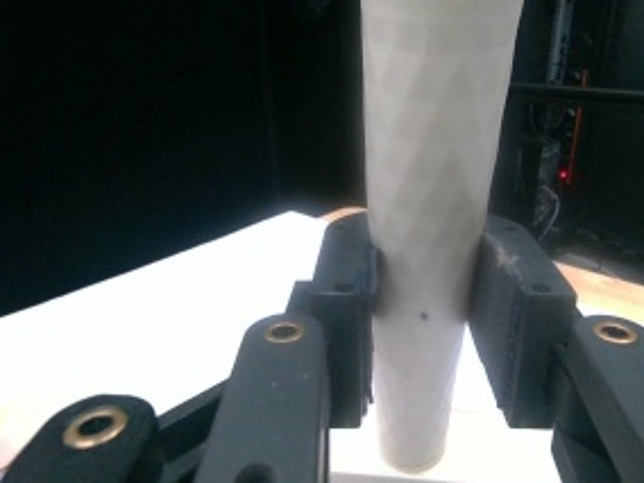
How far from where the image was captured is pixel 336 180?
5.011ft

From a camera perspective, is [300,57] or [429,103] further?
[300,57]

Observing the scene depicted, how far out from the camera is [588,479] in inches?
2.51

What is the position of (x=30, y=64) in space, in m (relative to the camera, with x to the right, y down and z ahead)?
(-0.487, -0.299, 0.895)

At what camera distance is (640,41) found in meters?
1.530

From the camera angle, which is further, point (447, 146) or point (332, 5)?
point (332, 5)

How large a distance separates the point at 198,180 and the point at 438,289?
1.161 meters

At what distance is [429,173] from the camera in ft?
0.263

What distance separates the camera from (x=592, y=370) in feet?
0.195

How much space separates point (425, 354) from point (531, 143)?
5.976 feet

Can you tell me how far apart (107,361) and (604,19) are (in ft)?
6.324

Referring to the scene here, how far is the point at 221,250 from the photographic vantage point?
0.492 meters

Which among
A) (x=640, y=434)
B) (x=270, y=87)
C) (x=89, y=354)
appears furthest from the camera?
(x=270, y=87)

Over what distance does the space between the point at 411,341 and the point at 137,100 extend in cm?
107.3

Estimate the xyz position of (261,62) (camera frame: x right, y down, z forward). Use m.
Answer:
(-0.147, -0.453, 1.272)

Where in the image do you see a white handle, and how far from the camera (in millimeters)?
(436, 141), 77 millimeters

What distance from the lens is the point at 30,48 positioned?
89.1cm

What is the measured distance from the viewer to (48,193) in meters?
0.953
